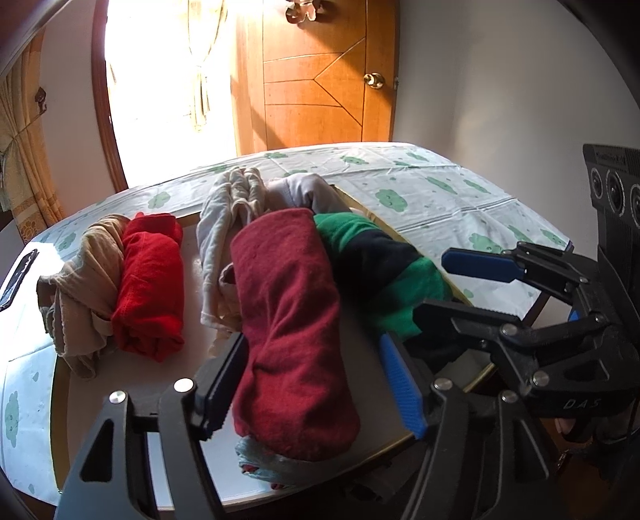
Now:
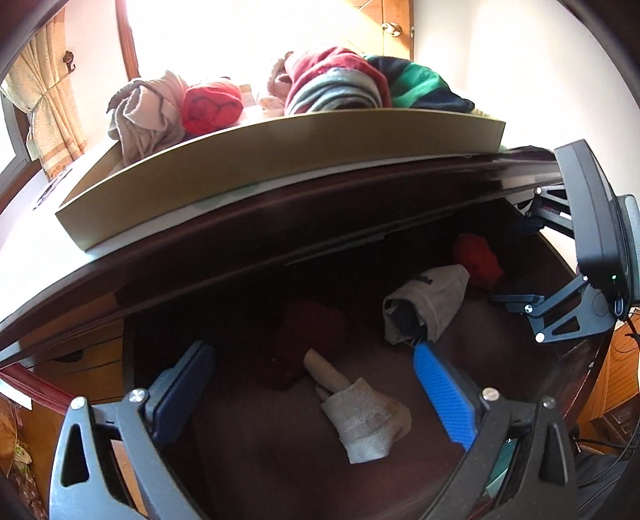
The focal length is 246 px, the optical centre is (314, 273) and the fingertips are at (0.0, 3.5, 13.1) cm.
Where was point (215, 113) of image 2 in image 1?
[153, 347]
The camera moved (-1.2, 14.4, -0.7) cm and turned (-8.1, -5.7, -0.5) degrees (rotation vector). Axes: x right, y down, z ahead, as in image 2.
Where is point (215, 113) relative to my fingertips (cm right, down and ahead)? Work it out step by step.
Same point in image 1: (153, 347)
Lens distortion: too large to triangulate
Estimated depth ~ 14.2 cm
Right of the camera ~ -7.3 cm
Down from the camera ~ -11.8 cm
From the fingertips = (right, down, depth) - fingertips = (-7.3, -11.8, 14.2) - (0.0, 3.5, 13.1) = (-7.3, -15.3, 1.1) cm
Would closing now pinch that exact spot? no
